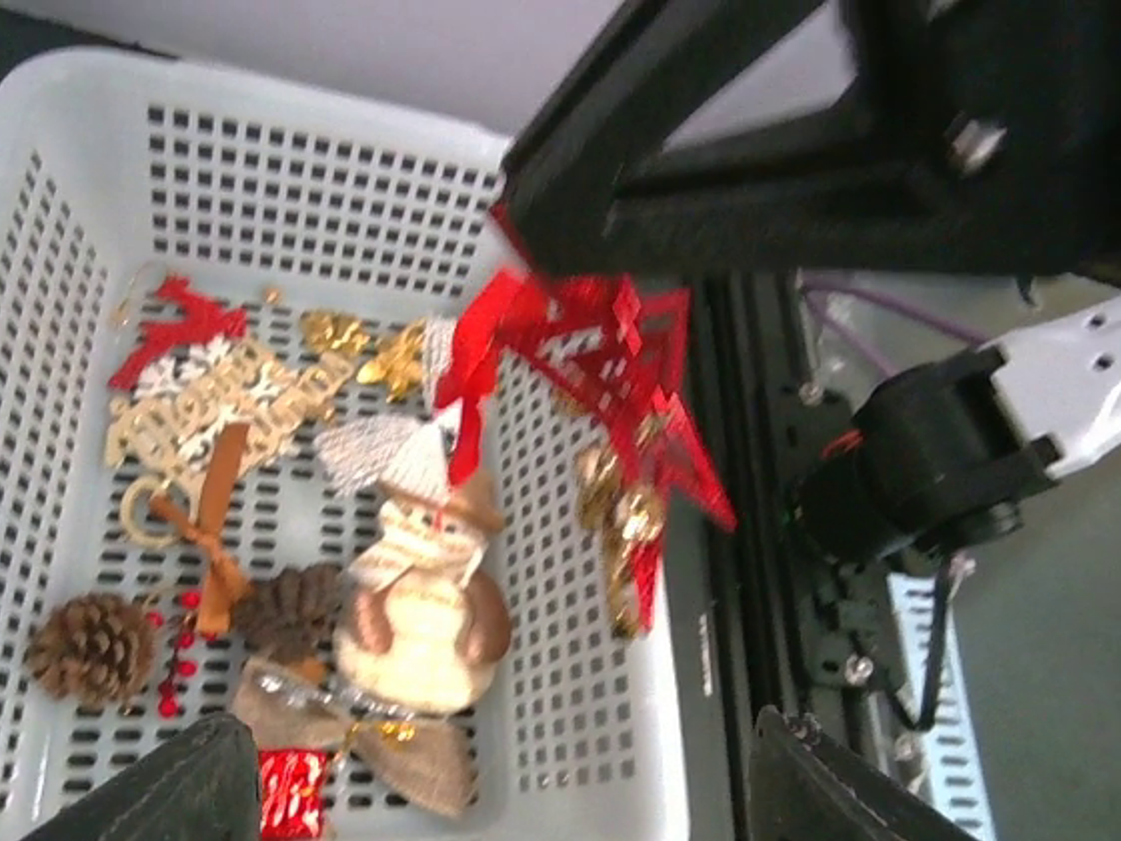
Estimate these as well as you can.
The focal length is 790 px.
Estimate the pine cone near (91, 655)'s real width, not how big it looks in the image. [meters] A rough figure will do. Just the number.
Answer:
0.04
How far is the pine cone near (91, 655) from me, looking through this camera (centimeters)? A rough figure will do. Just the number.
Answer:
30
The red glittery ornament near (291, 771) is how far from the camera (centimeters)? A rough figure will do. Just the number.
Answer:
30
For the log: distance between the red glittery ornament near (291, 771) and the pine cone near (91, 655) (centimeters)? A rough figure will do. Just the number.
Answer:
9
